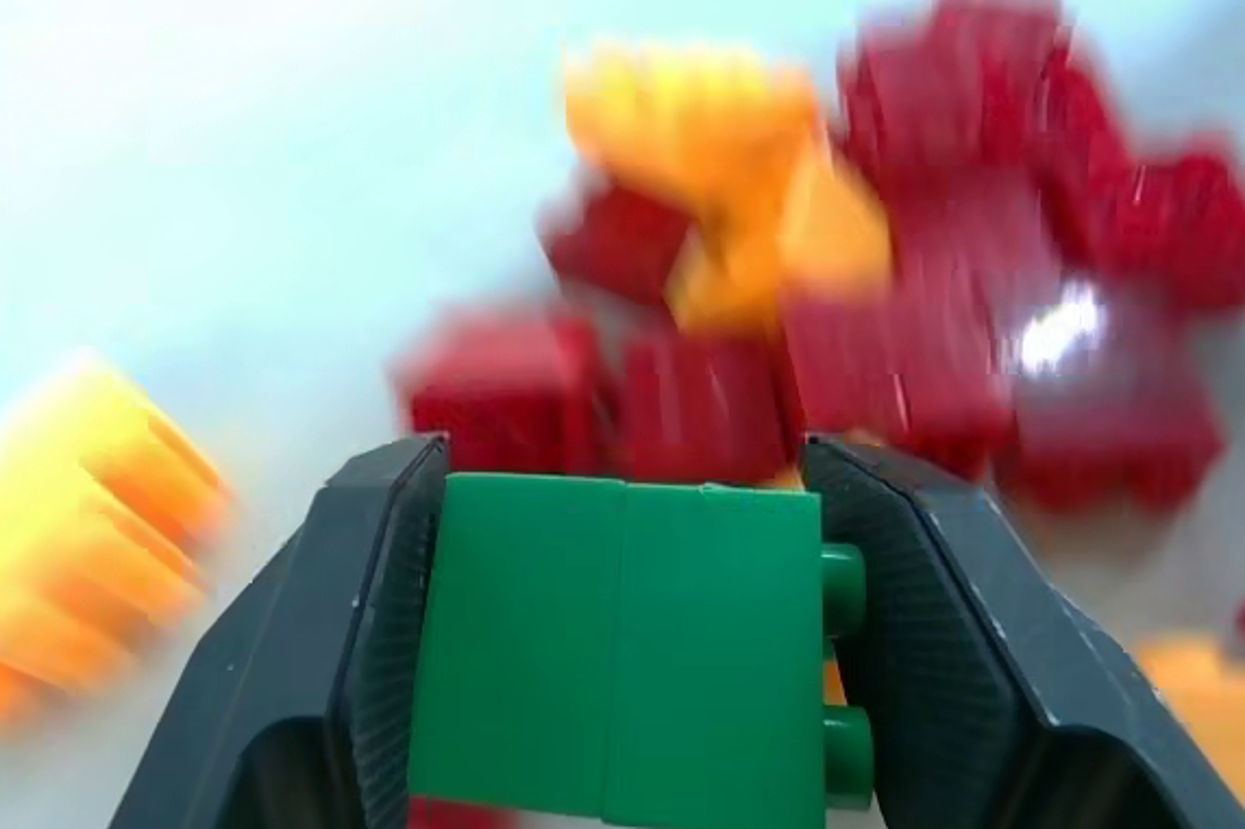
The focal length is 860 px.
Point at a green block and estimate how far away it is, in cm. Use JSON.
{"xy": [621, 653], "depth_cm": 8.2}
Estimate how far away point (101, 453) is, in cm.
15.5
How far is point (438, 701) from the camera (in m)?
0.083
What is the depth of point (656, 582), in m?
0.083
